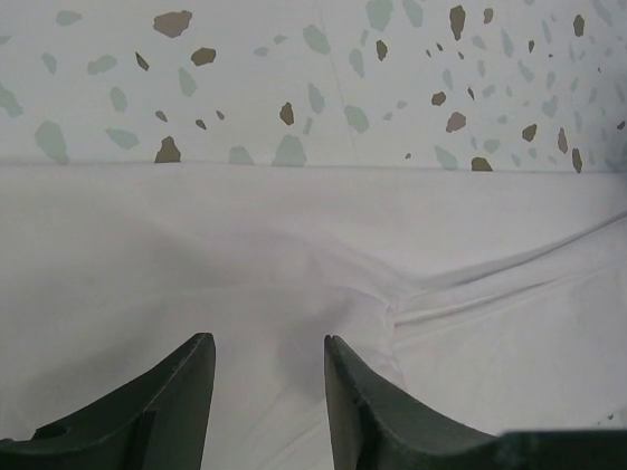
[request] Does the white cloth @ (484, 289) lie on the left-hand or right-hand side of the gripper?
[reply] right
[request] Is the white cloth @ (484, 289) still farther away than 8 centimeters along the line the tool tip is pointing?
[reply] yes
